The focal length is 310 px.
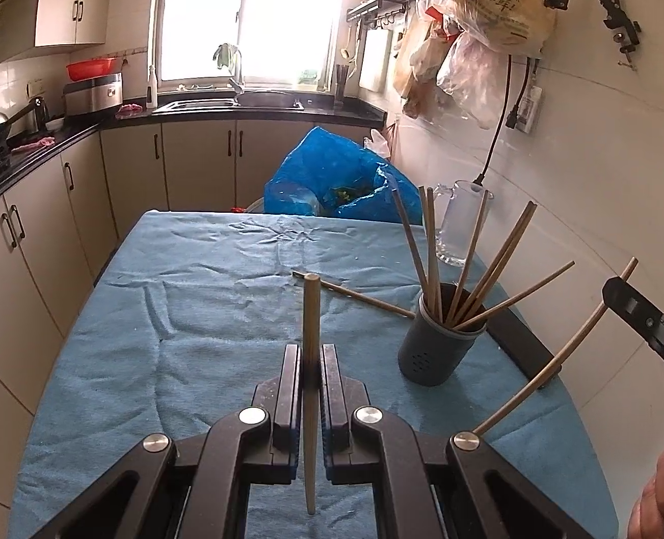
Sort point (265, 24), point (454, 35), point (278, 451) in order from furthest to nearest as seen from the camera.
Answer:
point (265, 24) → point (454, 35) → point (278, 451)

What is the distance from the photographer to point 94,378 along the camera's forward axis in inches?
10.40

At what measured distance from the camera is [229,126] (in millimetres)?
1299

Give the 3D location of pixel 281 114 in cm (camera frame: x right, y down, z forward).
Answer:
(-22.5, -72.5, 131.8)

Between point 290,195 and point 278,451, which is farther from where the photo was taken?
point 290,195

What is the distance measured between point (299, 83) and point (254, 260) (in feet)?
5.692

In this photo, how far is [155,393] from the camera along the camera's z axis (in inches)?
10.89

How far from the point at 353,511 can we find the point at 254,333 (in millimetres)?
240

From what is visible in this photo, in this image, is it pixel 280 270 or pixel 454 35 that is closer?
pixel 280 270

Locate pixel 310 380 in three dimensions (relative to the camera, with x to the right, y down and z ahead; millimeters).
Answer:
(-8, 41, 111)

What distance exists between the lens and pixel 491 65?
0.581 m

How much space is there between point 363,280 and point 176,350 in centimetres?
30.0

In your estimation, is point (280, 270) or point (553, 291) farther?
point (553, 291)

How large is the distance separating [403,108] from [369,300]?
890 mm

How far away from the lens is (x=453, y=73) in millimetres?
614

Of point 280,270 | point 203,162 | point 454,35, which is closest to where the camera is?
point 280,270

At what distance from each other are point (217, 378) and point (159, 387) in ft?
0.221

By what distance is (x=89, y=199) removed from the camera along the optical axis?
45.14 inches

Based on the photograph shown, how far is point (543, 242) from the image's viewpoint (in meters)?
0.560

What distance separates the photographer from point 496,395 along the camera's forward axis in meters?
0.347

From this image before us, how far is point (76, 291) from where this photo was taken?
1.065 meters

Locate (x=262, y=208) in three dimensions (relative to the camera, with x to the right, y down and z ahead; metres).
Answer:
(-0.198, -0.175, 0.869)

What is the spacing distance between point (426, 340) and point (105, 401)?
0.356 m
